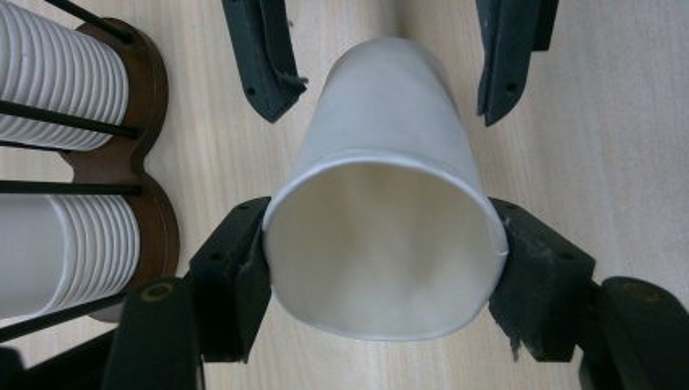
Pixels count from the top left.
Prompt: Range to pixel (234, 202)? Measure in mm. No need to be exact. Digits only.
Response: 216

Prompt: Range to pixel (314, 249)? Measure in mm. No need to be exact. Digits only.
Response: 84

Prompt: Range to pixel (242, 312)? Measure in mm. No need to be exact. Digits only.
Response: 66

